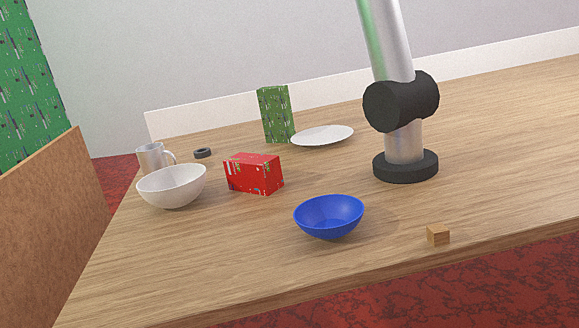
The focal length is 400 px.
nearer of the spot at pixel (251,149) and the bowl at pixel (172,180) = The bowl at pixel (172,180).
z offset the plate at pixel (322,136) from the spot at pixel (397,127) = 18 inches.
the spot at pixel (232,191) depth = 38 inches.
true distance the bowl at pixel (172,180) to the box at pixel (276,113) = 16 inches.
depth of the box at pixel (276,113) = 49 inches.
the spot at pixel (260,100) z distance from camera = 49 inches.
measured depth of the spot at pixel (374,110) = 33 inches.
